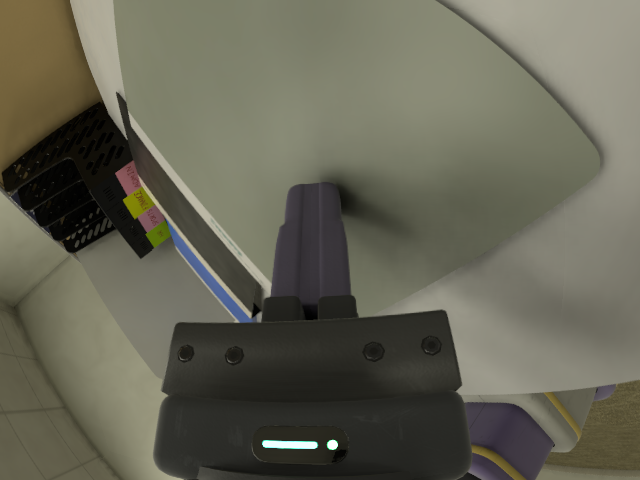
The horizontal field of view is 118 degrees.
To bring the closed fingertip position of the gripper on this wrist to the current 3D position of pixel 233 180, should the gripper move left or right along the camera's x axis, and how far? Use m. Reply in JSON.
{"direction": "left", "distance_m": 0.052}

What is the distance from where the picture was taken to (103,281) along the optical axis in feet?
2.417

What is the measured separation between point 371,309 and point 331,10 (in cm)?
13.9

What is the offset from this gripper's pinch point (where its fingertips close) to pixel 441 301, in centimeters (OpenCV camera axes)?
(6.0, 4.6, 0.9)

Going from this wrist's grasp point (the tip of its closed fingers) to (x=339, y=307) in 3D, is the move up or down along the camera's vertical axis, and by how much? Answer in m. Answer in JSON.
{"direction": "down", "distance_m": 0.036}

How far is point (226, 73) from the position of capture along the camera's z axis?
0.129 metres

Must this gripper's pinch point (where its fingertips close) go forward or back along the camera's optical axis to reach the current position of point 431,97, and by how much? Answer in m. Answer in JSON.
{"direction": "back", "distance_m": 0.054}

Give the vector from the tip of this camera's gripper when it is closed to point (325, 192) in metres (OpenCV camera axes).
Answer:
(0.004, 0.000, -0.013)

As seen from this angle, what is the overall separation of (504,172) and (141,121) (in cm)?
31.2

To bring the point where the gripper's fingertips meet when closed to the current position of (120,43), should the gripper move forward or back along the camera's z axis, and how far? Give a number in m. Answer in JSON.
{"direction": "forward", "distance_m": 0.068}

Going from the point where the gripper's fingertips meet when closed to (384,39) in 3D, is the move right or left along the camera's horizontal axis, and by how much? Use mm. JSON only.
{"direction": "right", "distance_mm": 20}

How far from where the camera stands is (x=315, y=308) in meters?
0.088

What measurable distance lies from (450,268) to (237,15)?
130mm

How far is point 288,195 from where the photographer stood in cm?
11.9

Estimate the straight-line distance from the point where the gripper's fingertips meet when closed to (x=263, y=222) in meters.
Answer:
0.071

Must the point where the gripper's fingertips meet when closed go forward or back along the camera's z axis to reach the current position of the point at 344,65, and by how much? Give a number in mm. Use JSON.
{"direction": "back", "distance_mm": 42}

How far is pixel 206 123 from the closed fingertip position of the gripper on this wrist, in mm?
93

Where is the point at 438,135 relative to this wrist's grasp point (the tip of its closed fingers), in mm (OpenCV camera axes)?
(36, -12, -48)

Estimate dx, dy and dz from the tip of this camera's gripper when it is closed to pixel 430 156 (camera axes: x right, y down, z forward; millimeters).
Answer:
(35, -8, -42)

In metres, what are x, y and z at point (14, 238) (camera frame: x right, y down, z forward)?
(-2.813, -0.014, 1.891)
